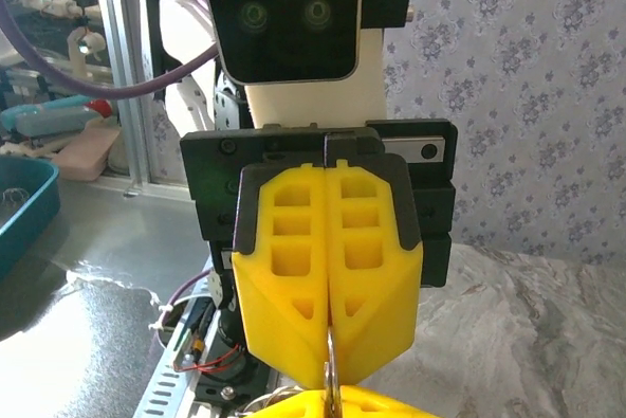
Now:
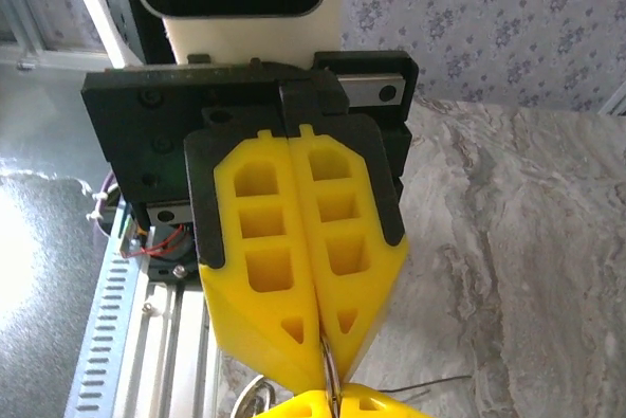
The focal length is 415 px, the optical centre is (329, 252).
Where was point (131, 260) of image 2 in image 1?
[181, 375]
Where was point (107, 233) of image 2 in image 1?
[164, 344]
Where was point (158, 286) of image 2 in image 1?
[202, 406]
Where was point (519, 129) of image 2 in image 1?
[586, 285]
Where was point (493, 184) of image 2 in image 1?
[563, 338]
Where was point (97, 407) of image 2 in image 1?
out of view
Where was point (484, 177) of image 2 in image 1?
[553, 330]
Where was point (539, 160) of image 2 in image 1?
[613, 318]
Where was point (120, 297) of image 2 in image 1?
[161, 413]
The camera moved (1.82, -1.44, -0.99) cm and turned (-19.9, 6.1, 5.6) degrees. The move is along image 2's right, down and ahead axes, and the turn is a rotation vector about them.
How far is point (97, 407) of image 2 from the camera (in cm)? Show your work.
Match in image 1: out of view, so can't triangulate
Depth ≈ 36.7 cm
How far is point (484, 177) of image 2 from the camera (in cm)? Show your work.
Match in image 1: (553, 330)
Lens distortion: small
With the camera's turn undone = (553, 330) rotated by (19.9, -6.1, -5.6) degrees = (499, 165)
Parallax in x = 499 - 484 = 15 px
Pixels from centre = 499 - 329 = 170 px
Depth = (focal length · move right - pixels from centre · move ahead) / parallax = (415 · 1.82 - 170 · (-0.99)) / 15 = (755.3 - (-168.3)) / 15 = 923.6 / 15 = 61.6 cm
